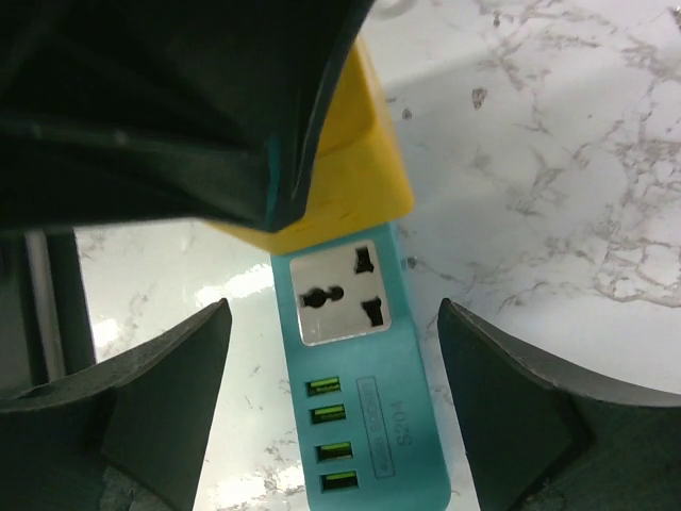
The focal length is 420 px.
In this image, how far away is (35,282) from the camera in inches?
8.73

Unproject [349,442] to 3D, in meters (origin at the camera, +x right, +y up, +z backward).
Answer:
(0.004, -0.063, -0.141)

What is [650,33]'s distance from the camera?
184mm

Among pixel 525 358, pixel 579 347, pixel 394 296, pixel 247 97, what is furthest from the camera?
pixel 579 347

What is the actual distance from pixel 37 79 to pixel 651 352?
0.206m

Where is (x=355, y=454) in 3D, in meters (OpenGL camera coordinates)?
(0.006, -0.067, -0.140)

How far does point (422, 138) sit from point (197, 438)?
0.505 feet

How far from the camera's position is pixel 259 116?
7.0cm

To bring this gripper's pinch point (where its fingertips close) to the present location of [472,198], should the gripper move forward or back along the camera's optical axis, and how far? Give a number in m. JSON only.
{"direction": "forward", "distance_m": 0.037}

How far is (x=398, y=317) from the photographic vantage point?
0.147m

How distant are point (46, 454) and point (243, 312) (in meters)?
0.139

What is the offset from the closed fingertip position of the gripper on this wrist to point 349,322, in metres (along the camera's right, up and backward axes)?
(0.006, -0.003, 0.000)

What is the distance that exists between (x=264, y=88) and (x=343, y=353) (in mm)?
104

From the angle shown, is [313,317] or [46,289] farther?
[46,289]

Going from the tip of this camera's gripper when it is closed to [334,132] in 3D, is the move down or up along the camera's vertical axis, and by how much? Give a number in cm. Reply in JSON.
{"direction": "up", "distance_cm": 5.0}

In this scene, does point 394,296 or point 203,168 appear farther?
point 394,296

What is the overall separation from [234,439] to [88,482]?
129 mm

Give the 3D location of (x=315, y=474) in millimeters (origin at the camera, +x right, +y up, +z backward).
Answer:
(-8, -74, -141)

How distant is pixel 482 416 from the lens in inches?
4.17

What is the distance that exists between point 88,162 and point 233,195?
2.9 cm

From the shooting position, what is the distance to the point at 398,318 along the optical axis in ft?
0.482

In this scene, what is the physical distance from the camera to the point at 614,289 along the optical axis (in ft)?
0.559

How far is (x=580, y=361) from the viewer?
16.8cm

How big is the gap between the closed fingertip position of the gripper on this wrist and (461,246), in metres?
0.071

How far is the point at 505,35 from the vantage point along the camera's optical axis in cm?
19.5

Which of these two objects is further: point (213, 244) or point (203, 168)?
point (213, 244)

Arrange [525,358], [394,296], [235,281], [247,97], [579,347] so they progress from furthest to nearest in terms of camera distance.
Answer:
[235,281]
[579,347]
[394,296]
[525,358]
[247,97]
